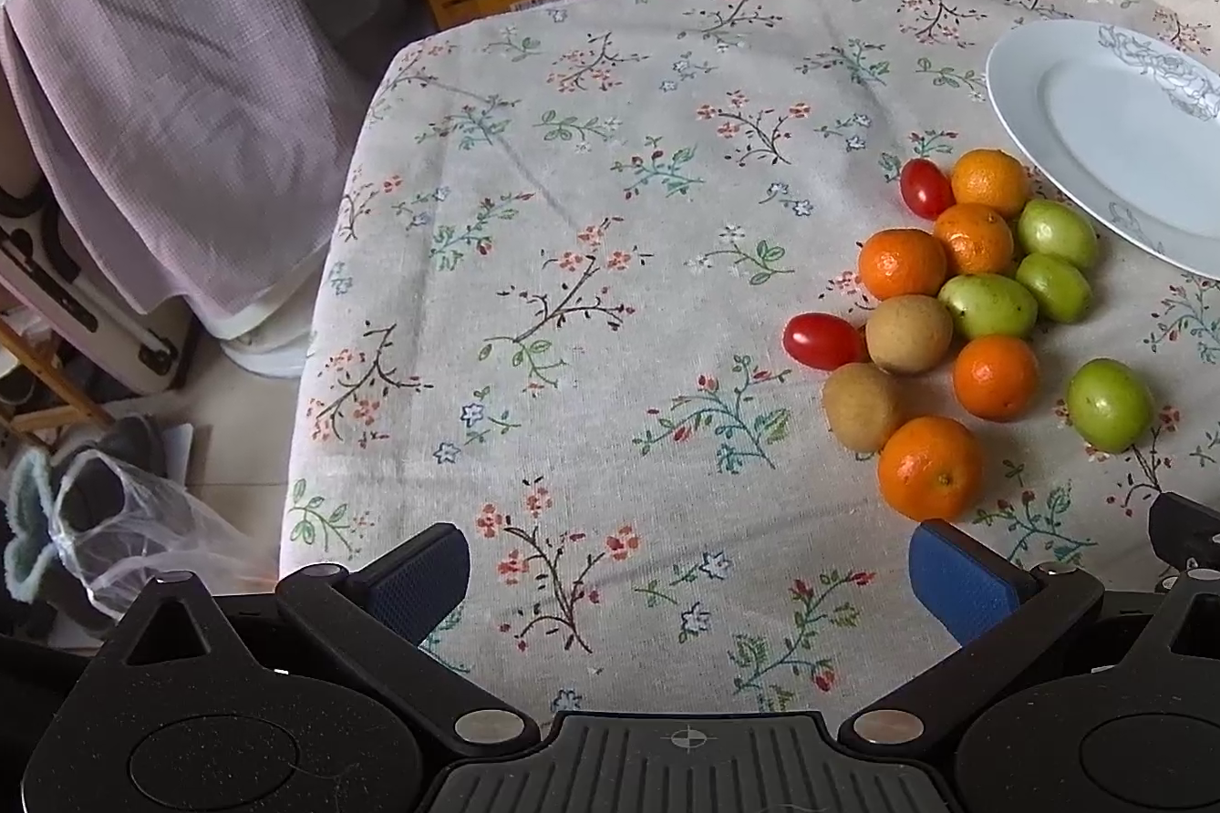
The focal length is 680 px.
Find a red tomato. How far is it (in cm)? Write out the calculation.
Location: (823, 341)
Endpoints: (782, 341), (863, 341)
Size in pixels = 863 - 782 = 81 px
True size ≈ 2.7 cm
Distance from the camera = focal length · true size / size in pixels = 680 · 2.7 / 81 = 22.7 cm
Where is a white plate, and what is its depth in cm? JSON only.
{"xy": [1137, 131], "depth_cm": 28.7}
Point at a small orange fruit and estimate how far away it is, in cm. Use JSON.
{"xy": [929, 465], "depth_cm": 18.5}
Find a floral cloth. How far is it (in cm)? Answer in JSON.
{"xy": [595, 201], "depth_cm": 28.7}
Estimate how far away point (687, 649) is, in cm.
18.6
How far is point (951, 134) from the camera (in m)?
0.296
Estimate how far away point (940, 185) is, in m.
0.257
